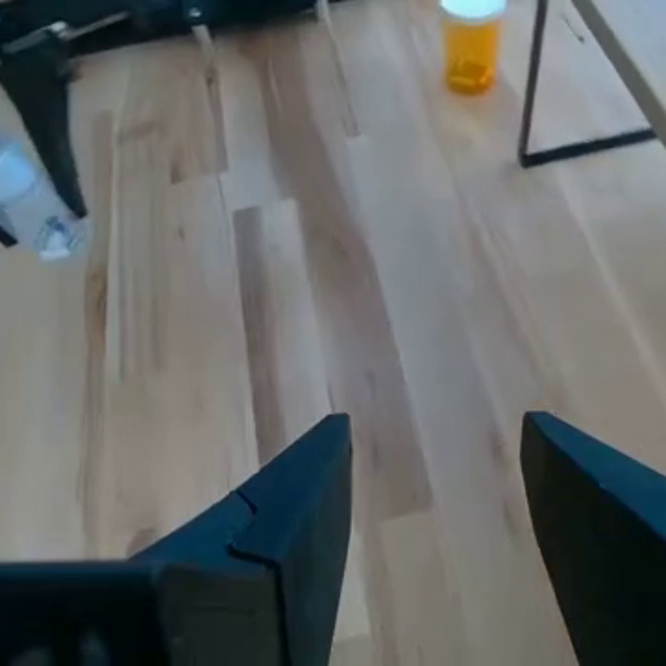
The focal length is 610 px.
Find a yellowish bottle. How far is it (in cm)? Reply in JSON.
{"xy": [461, 28], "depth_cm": 41.9}
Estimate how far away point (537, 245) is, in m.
0.384
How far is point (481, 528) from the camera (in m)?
0.300
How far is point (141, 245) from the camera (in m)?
0.410
